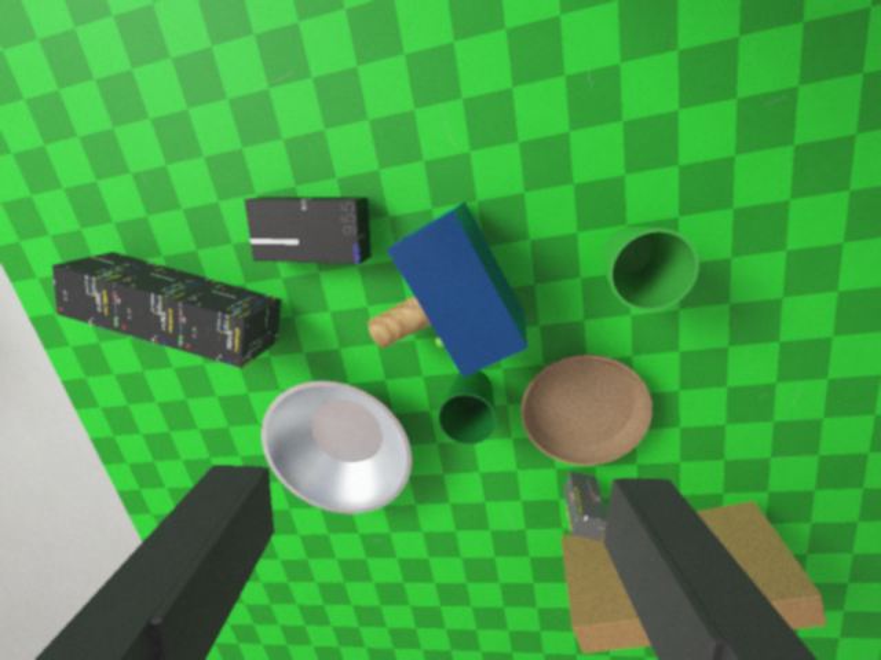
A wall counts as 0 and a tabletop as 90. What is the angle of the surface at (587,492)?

Approx. 0 degrees

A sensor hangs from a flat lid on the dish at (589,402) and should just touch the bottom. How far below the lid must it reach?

Approx. 1.5 centimetres

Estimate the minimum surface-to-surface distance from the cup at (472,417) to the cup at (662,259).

Approx. 12.3 centimetres

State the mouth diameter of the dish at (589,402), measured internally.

Approx. 10.1 centimetres

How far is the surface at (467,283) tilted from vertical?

Approx. 90 degrees

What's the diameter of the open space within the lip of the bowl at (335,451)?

Approx. 13.4 centimetres

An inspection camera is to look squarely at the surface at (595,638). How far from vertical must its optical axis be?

Approx. 0 degrees

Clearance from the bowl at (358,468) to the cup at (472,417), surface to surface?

Approx. 4.0 centimetres

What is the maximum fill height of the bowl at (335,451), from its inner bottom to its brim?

Approx. 3.1 centimetres

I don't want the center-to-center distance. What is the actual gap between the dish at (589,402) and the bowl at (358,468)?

Approx. 10.1 centimetres

